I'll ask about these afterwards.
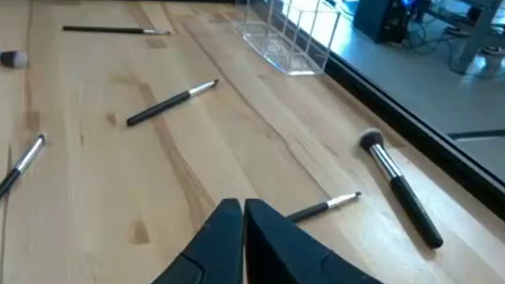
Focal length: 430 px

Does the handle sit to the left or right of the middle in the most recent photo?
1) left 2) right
2)

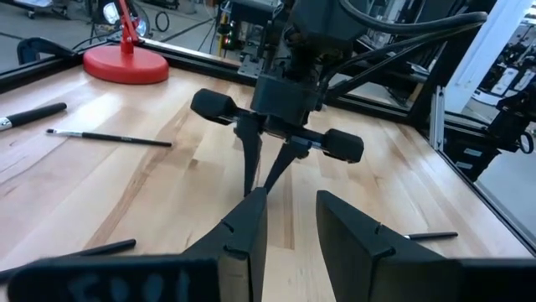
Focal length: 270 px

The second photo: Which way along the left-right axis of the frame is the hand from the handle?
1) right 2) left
1)

